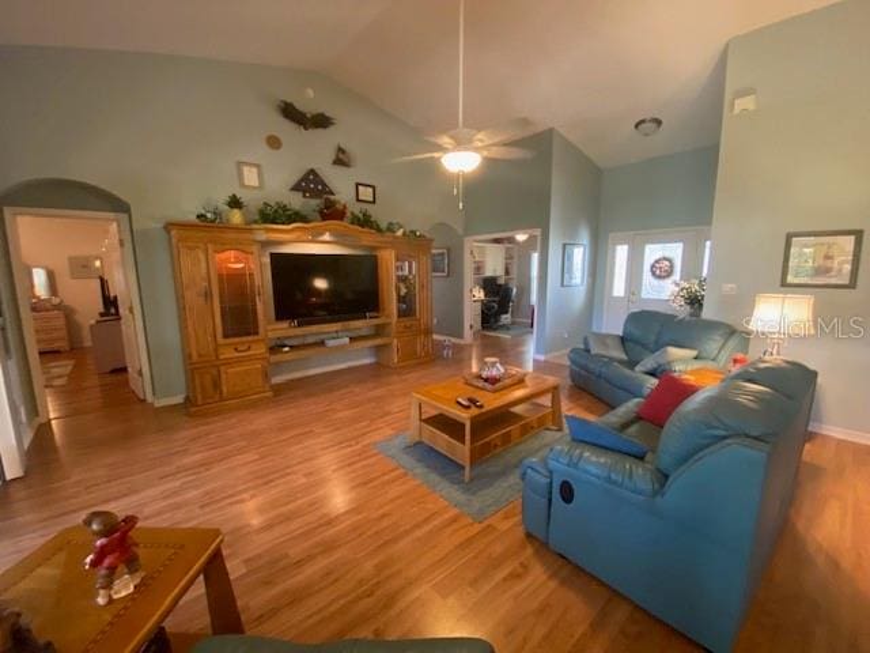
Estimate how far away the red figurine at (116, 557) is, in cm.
110.4
